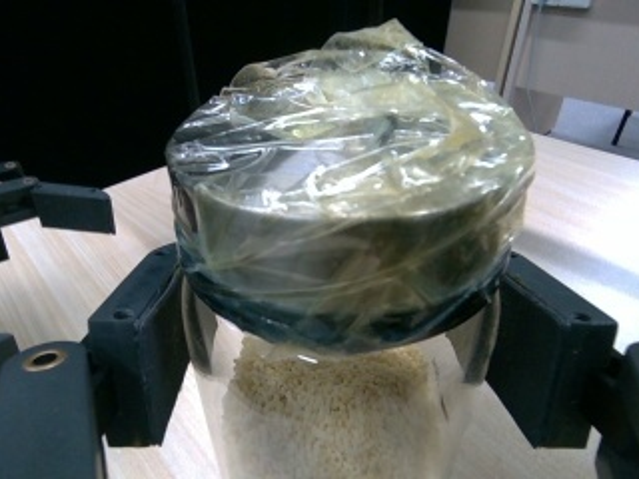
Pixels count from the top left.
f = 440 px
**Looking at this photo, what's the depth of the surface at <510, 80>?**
161.5 cm

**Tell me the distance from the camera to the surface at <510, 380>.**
8.4 cm

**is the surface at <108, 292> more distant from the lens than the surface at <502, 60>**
no

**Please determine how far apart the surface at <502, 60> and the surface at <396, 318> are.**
180.4 cm

